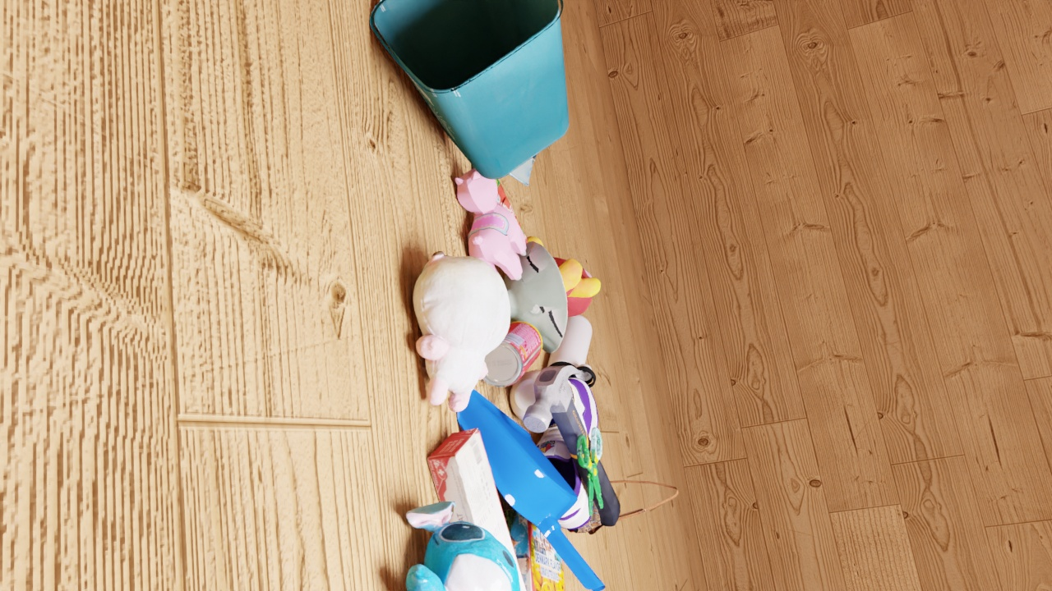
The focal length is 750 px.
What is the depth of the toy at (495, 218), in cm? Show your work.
Edges: (488, 178), (509, 279)
Real size parallel to the image plane: about 14.8 cm
Apparent size = sqrt((509 - 488)^2 + (279 - 178)^2) = 103 px
Depth = focal length * real size / apparent size = 750 * 14.8 / 103 = 107.8 cm
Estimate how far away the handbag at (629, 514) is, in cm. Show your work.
Edges: (572, 532), (679, 490)
Real size parallel to the image plane: about 19.1 cm
Apparent size = sqrt((679 - 572)^2 + (532 - 490)^2) = 115 px
Depth = focal length * real size / apparent size = 750 * 19.1 / 115 = 124.6 cm
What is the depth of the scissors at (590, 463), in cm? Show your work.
Edges: (587, 433), (590, 512)
Real size parallel to the image plane: about 11.2 cm
Apparent size = sqrt((590 - 587)^2 + (512 - 433)^2) = 79 px
Depth = focal length * real size / apparent size = 750 * 11.2 / 79 = 106.3 cm
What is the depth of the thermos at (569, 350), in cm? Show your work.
Edges: (585, 317), (585, 381)
Real size parallel to the image plane: about 11.9 cm
Apparent size = 381 - 317 = 64 px
Depth = focal length * real size / apparent size = 750 * 11.9 / 64 = 139.5 cm
